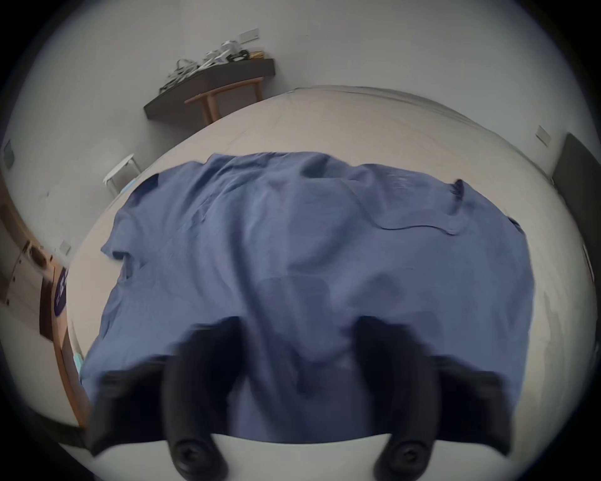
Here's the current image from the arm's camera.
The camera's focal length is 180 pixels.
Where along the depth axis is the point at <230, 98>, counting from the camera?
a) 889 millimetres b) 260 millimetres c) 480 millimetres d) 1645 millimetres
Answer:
a
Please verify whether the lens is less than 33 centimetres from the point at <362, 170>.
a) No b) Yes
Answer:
b
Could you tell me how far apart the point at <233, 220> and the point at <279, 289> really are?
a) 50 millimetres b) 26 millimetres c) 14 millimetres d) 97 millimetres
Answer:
d
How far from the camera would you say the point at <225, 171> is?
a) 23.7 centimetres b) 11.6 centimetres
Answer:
a
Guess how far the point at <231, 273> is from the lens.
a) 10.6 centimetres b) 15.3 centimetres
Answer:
b
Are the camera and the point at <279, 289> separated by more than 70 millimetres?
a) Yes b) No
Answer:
a
